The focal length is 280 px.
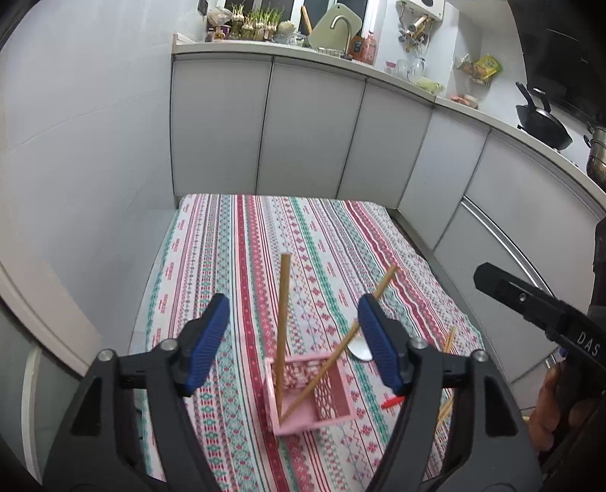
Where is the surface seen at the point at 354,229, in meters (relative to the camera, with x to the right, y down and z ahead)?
(0.160, -0.024, 0.580)

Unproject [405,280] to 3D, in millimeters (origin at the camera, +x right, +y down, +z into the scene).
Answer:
(248, 90, 465)

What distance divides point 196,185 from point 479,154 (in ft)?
3.974

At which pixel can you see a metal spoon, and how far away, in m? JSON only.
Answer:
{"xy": [359, 351], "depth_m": 0.313}

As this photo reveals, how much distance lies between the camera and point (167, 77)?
2.047 feet

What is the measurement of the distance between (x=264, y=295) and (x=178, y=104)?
82.1 centimetres

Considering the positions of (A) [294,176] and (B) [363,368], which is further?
(A) [294,176]

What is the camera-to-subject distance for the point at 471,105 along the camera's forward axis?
0.967 meters

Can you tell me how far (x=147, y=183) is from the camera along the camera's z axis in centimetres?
66.4

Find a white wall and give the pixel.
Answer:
(75, 171)

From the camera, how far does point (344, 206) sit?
65.9cm

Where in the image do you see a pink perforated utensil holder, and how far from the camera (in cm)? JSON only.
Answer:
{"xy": [325, 397], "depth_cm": 21.3}

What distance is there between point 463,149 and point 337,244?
755 mm

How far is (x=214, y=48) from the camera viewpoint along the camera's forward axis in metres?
0.610

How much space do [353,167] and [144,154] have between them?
875 mm

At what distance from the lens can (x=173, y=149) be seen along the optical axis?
2.810 ft

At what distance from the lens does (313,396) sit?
0.244 m

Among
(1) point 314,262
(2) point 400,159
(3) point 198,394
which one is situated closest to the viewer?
(3) point 198,394

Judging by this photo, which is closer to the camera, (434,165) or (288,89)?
(288,89)

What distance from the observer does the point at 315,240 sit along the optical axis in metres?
0.522

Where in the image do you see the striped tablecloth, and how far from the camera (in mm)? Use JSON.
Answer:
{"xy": [227, 245], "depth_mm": 462}
